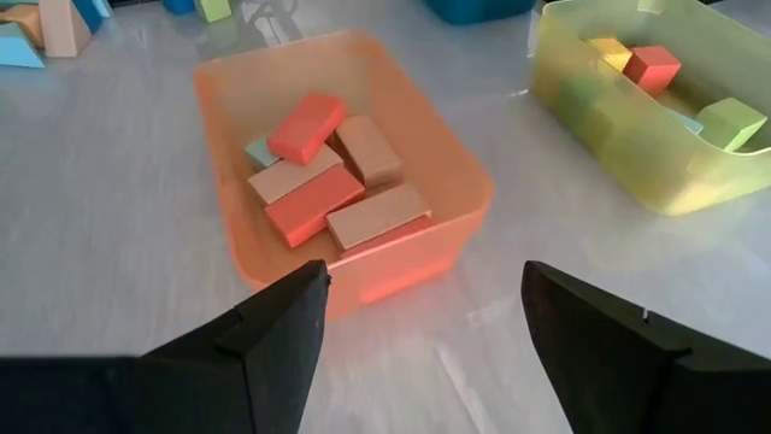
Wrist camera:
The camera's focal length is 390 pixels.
Aligning the fingers with the orange plastic tray at (253, 83), as seen in the wrist camera, takes a vertical move of 0.046 m up.
For alignment with the natural wood block at (387, 210), the direction of travel is left.
For alignment with the orange plastic tray at (253, 83), the direction of travel is left.
Measured along the approach axis, the fingertips are short of the orange plastic tray at (253, 83) by 0.195 m.
